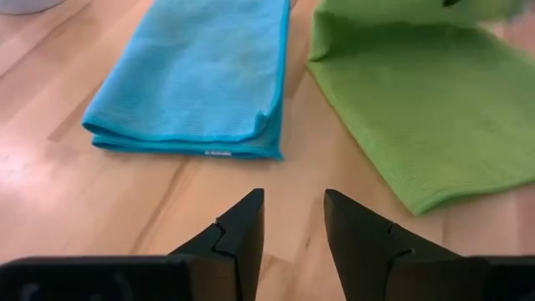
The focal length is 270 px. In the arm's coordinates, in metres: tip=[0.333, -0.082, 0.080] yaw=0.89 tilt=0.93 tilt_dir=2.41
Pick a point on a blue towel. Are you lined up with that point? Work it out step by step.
Blue towel: pixel (188, 99)
Where the gripper would land if lowered straight down: (277, 250)
Offset right in the picture ≈ -0.074 m
Offset up in the picture ≈ 0.118 m
Picture right, in the arm's axes = (cos(yaw), sin(yaw)) = (cos(0.89), sin(0.89)) = (0.629, 0.777)
Picture up, in the arm's axes = (-sin(yaw), cos(yaw)) = (-0.777, 0.629)
Move = offset right · picture right + offset up · picture up = -0.074 · (0.629, 0.777) + 0.118 · (-0.777, 0.629) = (-0.138, 0.017) m
New position = tip + move = (0.333, -0.082) + (-0.138, 0.017) = (0.195, -0.065) m
Length of the move = √((-0.138)² + 0.017²) = 0.139 m
Lined up (within 0.02 m)? 0.139 ≥ 0.02, so no
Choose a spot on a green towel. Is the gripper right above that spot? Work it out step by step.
Green towel: pixel (426, 84)
Where the gripper would land if lowered straight down: (277, 250)
Offset right in the picture ≈ 0.138 m
Offset up in the picture ≈ 0.144 m
Picture right, in the arm's axes = (cos(yaw), sin(yaw)) = (cos(0.89), sin(0.89)) = (0.629, 0.777)
Picture up, in the arm's axes = (-sin(yaw), cos(yaw)) = (-0.777, 0.629)
Move = offset right · picture right + offset up · picture up = 0.138 · (0.629, 0.777) + 0.144 · (-0.777, 0.629) = (-0.025, 0.198) m
New position = tip + move = (0.333, -0.082) + (-0.025, 0.198) = (0.308, 0.116) m
Length of the move = √((-0.025)² + 0.198²) = 0.200 m
Lined up (within 0.02 m)? 0.200 ≥ 0.02, so no
